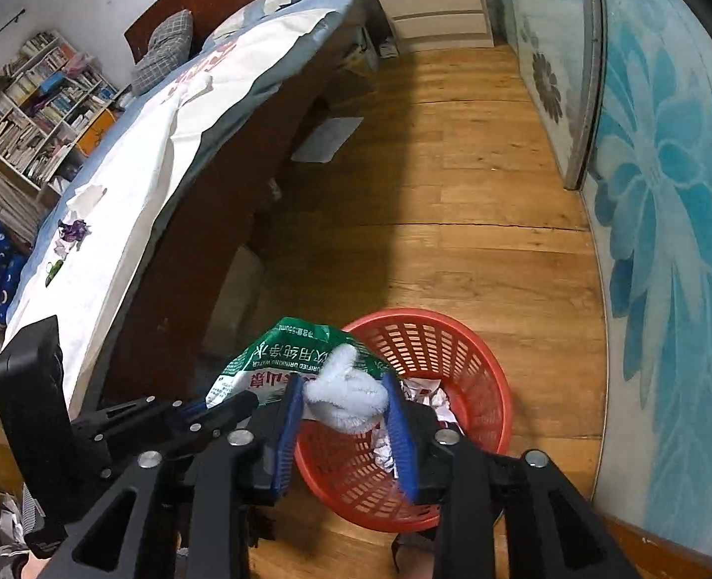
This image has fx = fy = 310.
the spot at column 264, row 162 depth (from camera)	519 millimetres.
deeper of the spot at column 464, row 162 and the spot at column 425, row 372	The spot at column 464, row 162.
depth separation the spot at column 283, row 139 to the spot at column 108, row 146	355 millimetres.
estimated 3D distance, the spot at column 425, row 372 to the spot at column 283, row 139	531 millimetres.
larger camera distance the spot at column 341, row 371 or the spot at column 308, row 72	The spot at column 308, row 72.
